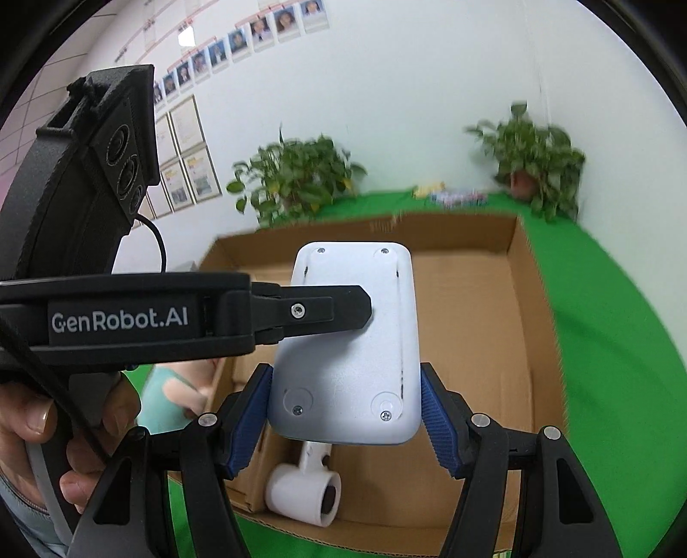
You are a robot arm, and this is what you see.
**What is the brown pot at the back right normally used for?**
It is used to hold soil and a growing plant.

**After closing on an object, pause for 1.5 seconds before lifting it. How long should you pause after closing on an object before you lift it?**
You should pause for 1.5 seconds before lifting.

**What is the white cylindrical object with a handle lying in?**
The white cylindrical object is lying in the open cardboard box.

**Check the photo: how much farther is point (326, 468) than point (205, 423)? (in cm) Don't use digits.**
fourteen centimetres

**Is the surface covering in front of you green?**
Yes, it is green.

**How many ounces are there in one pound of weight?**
16 ounces

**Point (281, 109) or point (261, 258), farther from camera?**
point (281, 109)

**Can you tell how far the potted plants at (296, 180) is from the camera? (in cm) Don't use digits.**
eighty-three centimetres

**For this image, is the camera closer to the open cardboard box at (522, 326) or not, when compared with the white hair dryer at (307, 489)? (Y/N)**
N

